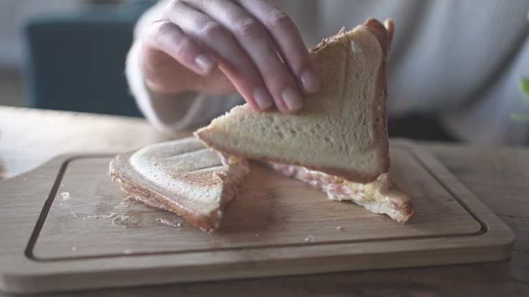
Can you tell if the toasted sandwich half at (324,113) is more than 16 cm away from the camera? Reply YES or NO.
YES

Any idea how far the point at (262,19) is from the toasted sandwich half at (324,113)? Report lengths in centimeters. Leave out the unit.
6.0

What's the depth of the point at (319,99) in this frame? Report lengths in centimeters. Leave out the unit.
37.2

